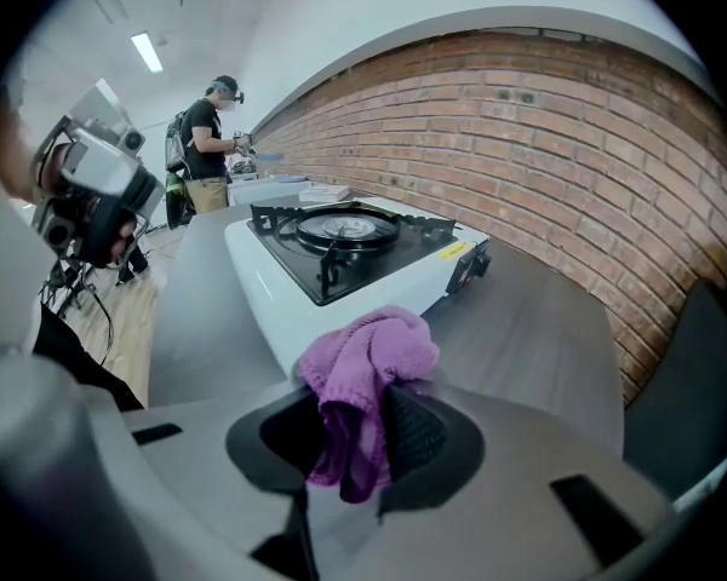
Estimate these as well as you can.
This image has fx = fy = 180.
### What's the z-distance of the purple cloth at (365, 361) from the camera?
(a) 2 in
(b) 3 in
(b)

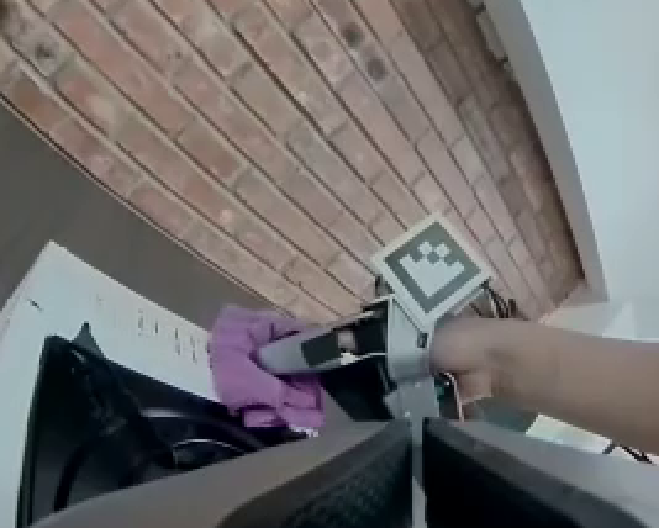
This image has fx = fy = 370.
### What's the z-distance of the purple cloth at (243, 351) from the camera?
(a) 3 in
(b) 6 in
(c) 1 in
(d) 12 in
(d)

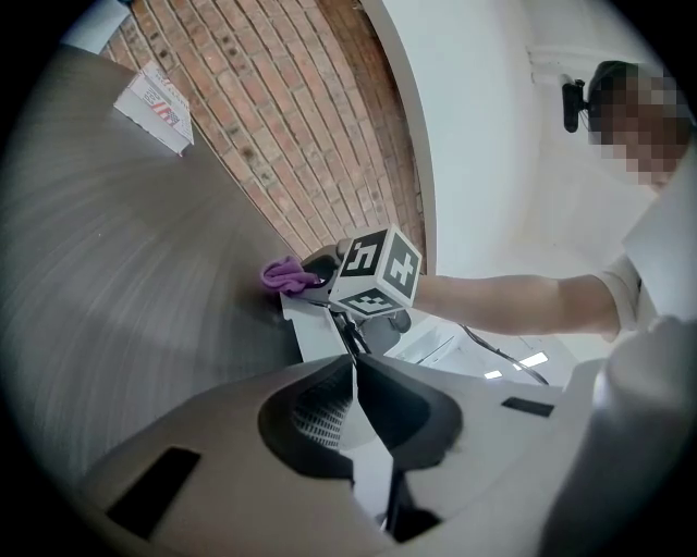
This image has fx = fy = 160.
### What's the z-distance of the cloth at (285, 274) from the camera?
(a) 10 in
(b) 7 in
(a)

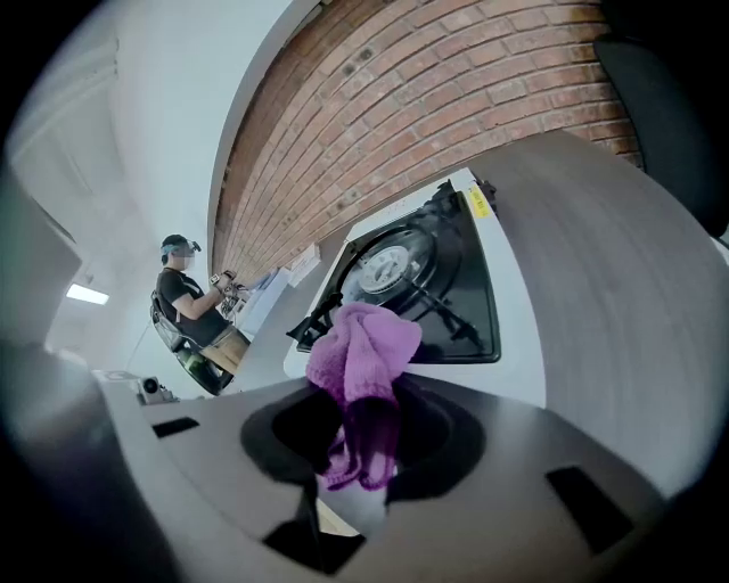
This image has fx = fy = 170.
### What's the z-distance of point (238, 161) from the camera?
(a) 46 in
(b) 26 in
(b)

